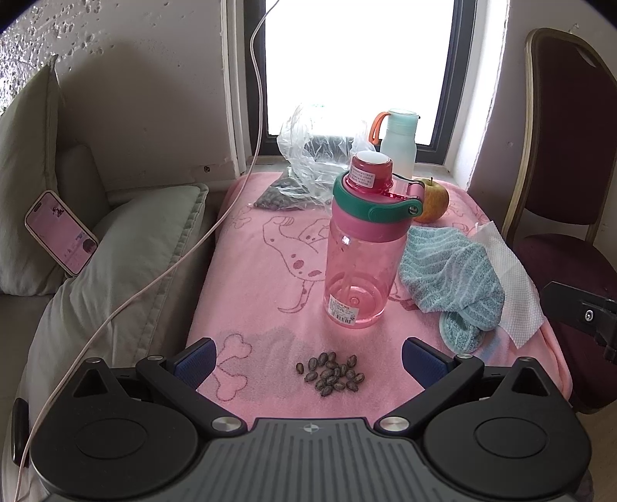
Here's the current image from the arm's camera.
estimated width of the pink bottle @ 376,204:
6.7 cm.
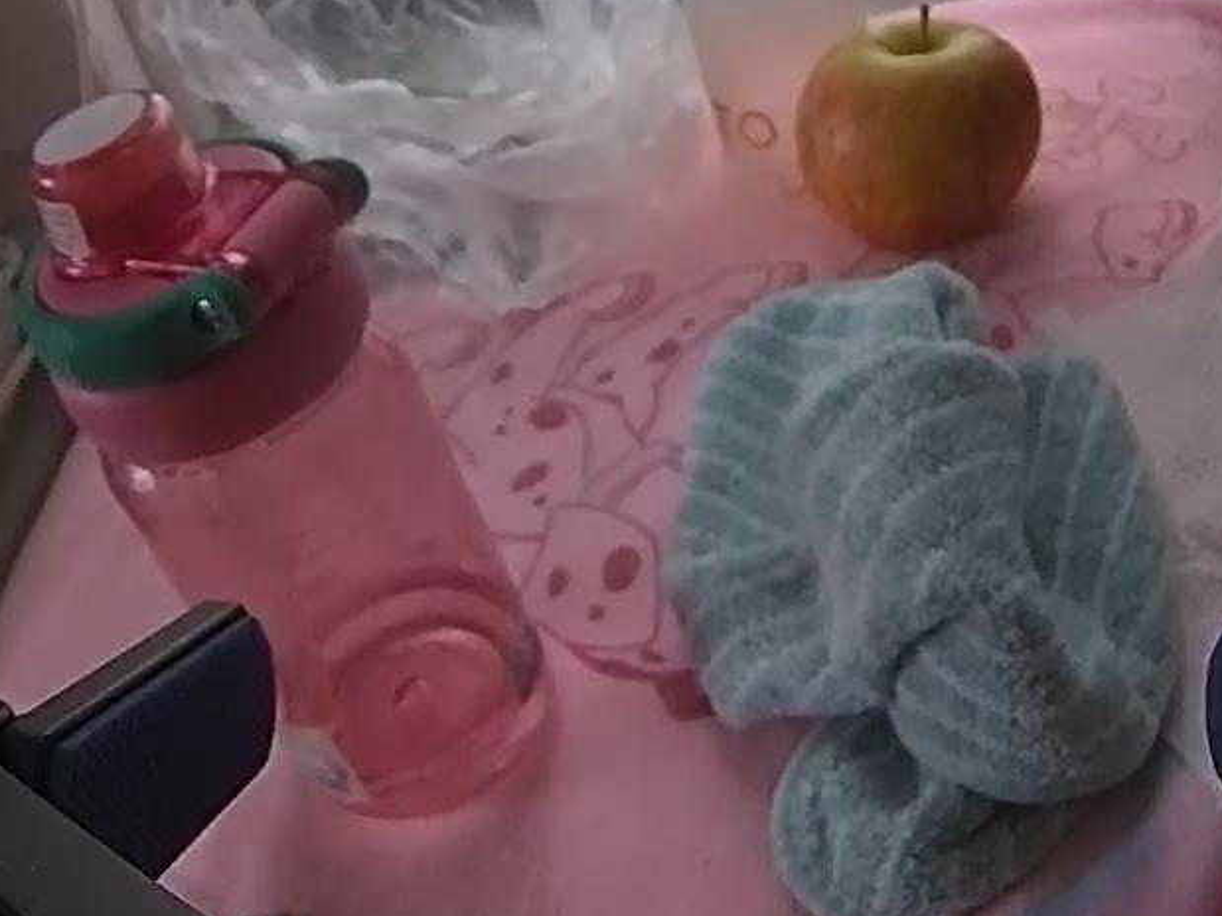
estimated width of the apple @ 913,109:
7.6 cm.
